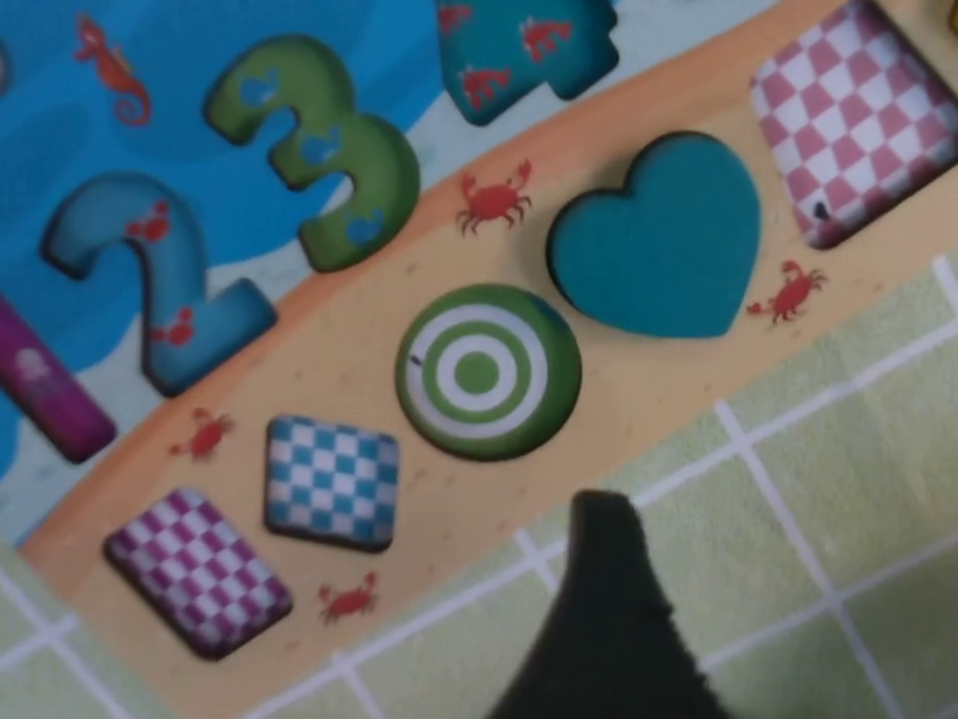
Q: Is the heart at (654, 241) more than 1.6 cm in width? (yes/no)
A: yes
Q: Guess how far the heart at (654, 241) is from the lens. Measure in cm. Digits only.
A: 16.6
